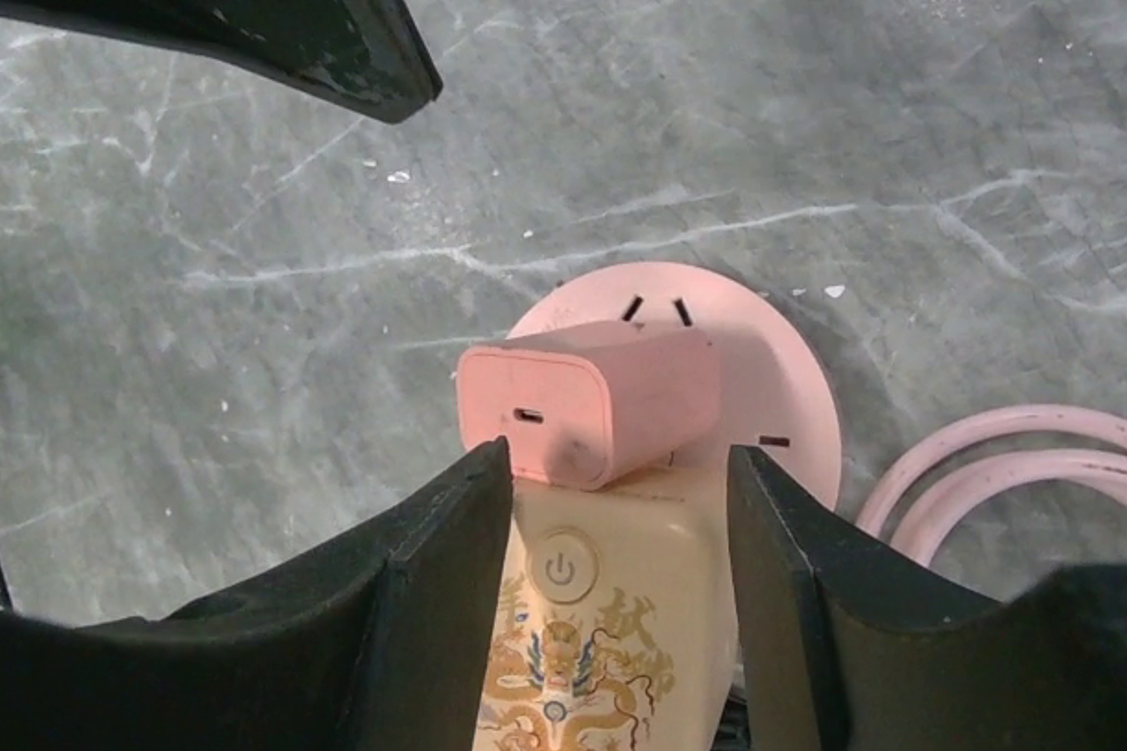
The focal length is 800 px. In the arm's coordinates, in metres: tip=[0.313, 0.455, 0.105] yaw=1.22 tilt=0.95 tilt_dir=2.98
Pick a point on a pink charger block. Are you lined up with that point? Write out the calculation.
Pink charger block: pixel (594, 392)
Spot straight below the gripper: (626, 460)
Gap right in the picture ≈ -0.006 m
Gap up in the picture ≈ 0.013 m
Picture right, in the arm's axes = (cos(yaw), sin(yaw)) = (cos(1.22), sin(1.22)) = (0.344, 0.939)
Picture up, in the arm's axes = (-sin(yaw), cos(yaw)) = (-0.939, 0.344)
Move = gap right · picture right + gap up · picture up = -0.006 · (0.344, 0.939) + 0.013 · (-0.939, 0.344) = (-0.014, -0.001) m
New position = tip + move = (0.313, 0.455) + (-0.014, -0.001) = (0.299, 0.454) m
Distance to move = √((-0.014)² + (-0.001)²) = 0.014 m
Lined up (within 0.02 m)? 0.014 < 0.02, so yes
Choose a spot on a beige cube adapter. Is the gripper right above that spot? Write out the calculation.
Beige cube adapter: pixel (616, 628)
Spot straight below the gripper: (626, 460)
Gap right in the picture ≈ -0.001 m
Gap up in the picture ≈ -0.031 m
Picture right, in the arm's axes = (cos(yaw), sin(yaw)) = (cos(1.22), sin(1.22)) = (0.344, 0.939)
Picture up, in the arm's axes = (-sin(yaw), cos(yaw)) = (-0.939, 0.344)
Move = gap right · picture right + gap up · picture up = -0.001 · (0.344, 0.939) + (-0.031) · (-0.939, 0.344) = (0.029, -0.012) m
New position = tip + move = (0.313, 0.455) + (0.029, -0.012) = (0.342, 0.443) m
Distance to move = √(0.029² + (-0.012)²) = 0.031 m
Lined up (within 0.02 m)? 0.031 ≥ 0.02, so no
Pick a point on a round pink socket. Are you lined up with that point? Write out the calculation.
Round pink socket: pixel (781, 410)
Spot straight below the gripper: (626, 460)
Gap right in the picture ≈ 0.023 m
Gap up in the picture ≈ 0.010 m
Picture right, in the arm's axes = (cos(yaw), sin(yaw)) = (cos(1.22), sin(1.22)) = (0.344, 0.939)
Picture up, in the arm's axes = (-sin(yaw), cos(yaw)) = (-0.939, 0.344)
Move = gap right · picture right + gap up · picture up = 0.023 · (0.344, 0.939) + 0.010 · (-0.939, 0.344) = (-0.001, 0.025) m
New position = tip + move = (0.313, 0.455) + (-0.001, 0.025) = (0.312, 0.480) m
Distance to move = √((-0.001)² + 0.025²) = 0.025 m
Lined up (within 0.02 m)? 0.025 ≥ 0.02, so no
